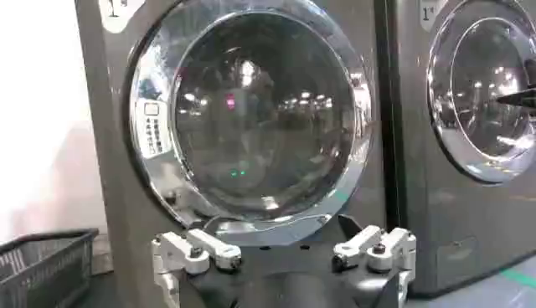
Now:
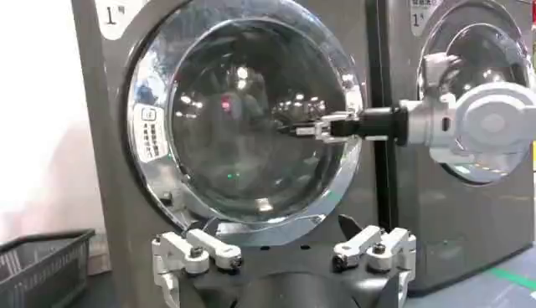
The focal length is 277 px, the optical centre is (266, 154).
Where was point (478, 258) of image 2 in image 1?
[490, 260]
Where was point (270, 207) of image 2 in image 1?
[276, 205]
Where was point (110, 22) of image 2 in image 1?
[113, 14]
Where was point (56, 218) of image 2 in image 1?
[59, 217]
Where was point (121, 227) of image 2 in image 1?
[122, 225]
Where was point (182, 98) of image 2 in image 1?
[185, 94]
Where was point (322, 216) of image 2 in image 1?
[328, 216]
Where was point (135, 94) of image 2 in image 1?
[137, 89]
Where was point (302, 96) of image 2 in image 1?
[308, 94]
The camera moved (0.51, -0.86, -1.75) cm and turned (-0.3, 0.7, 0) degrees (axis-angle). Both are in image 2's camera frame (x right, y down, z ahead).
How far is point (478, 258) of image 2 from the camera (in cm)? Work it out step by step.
Match in image 1: (490, 260)
Lens distortion: small
Corrected for the turn = (490, 260) rotated by (0.3, -0.7, 0) degrees = (484, 257)
Disparity in x = 484 − 478 = 6 px, too small to triangulate
Depth by eye ≈ 93.9 cm
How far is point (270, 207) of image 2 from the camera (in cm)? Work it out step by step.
Match in image 1: (276, 205)
Lens distortion: small
Corrected for the turn = (276, 205) rotated by (0.3, -0.7, 0) degrees = (273, 203)
Disparity in y = 203 − 207 = -4 px, too small to triangulate
Depth by eye ≈ 62.9 cm
